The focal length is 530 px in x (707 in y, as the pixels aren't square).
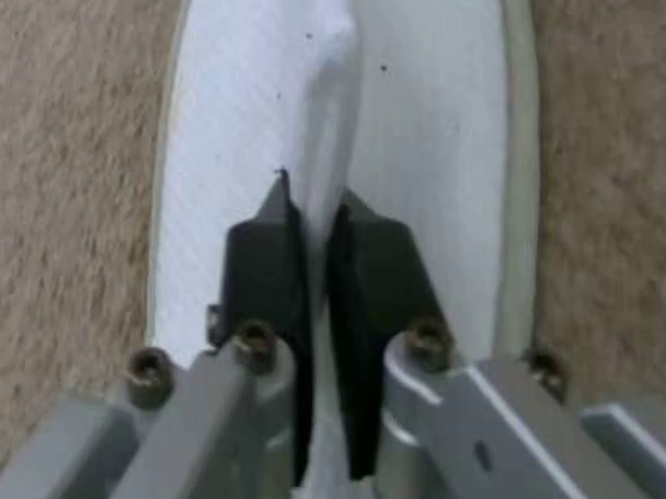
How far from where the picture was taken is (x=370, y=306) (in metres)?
0.098

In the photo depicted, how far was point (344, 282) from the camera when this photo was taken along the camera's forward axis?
106 millimetres

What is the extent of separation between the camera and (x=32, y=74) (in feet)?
0.688

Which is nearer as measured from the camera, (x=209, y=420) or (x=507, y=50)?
(x=209, y=420)

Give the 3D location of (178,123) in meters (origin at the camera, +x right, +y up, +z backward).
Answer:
(-0.052, 0.031, -0.165)

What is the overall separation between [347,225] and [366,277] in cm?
1.5

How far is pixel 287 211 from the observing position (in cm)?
11.6

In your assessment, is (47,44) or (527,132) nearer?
(527,132)

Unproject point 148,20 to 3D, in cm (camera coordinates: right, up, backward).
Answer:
(-7.4, 6.8, -19.6)

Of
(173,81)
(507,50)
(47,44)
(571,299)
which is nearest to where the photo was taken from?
(571,299)

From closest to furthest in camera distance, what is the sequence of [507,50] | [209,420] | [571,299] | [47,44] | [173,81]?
[209,420] → [571,299] → [507,50] → [173,81] → [47,44]

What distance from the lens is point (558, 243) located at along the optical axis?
0.127 metres

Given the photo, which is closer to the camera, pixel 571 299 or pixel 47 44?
pixel 571 299

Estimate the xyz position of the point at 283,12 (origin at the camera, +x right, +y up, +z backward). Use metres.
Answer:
(-0.015, 0.051, -0.146)

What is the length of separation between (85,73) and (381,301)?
160mm

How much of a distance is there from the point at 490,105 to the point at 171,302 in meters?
0.098

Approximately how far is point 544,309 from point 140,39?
15.7 cm

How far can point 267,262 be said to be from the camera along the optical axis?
0.104m

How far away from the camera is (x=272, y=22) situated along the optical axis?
149 millimetres

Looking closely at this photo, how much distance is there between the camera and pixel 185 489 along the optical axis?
2.47 inches

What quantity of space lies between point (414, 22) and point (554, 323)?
0.072 meters

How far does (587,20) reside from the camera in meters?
0.140
